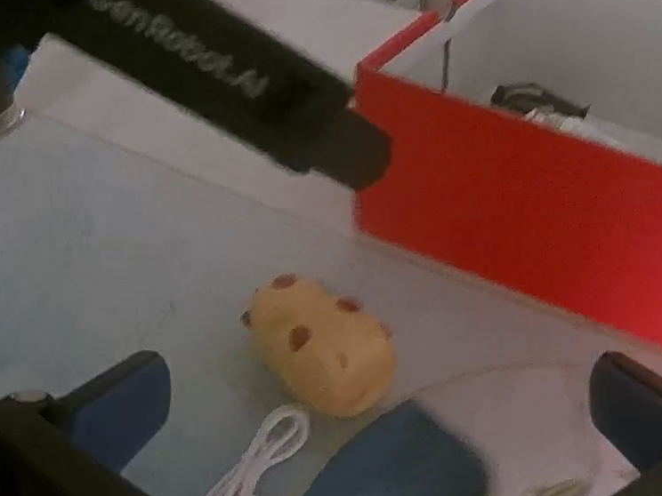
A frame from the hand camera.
Give your best guess for how wide the toy near [323, 353] is.

Approx. 4.7 centimeters

Quick question, how long is the toy near [323, 353]?

Approx. 7.2 centimeters

What's the depth of the toy near [323, 353] in this frame?

Approx. 25.8 centimeters

At what distance from the camera does the box near [621, 255] appear?

Approx. 29.6 centimeters

